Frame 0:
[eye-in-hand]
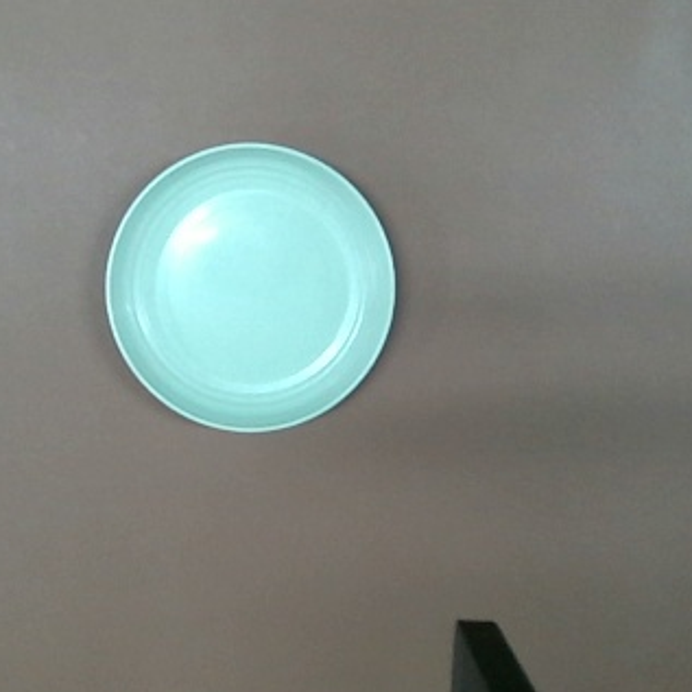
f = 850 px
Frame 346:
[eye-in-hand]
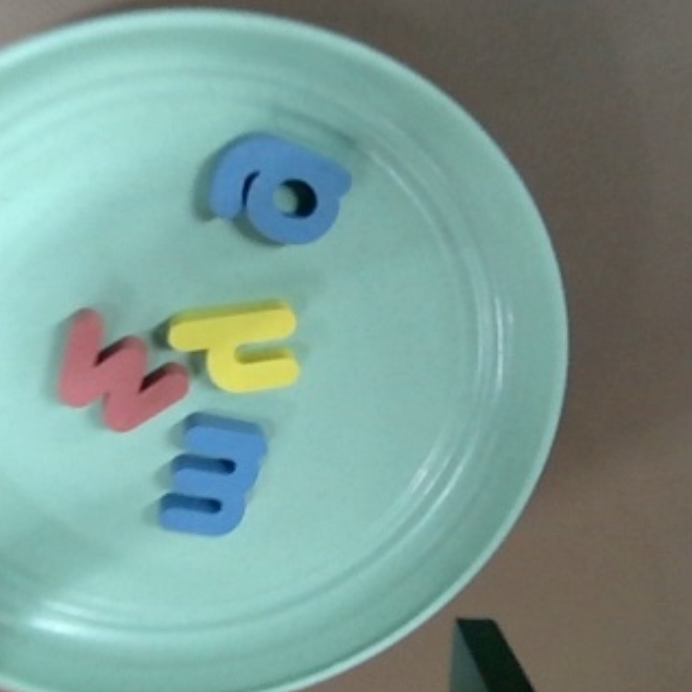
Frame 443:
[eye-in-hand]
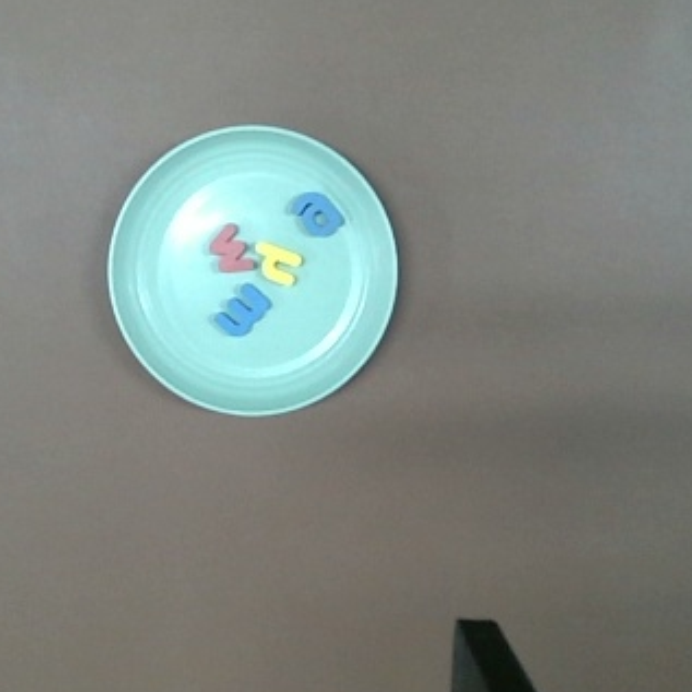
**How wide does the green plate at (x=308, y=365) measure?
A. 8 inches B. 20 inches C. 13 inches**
A. 8 inches

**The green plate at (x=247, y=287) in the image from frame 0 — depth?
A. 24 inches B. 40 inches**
A. 24 inches

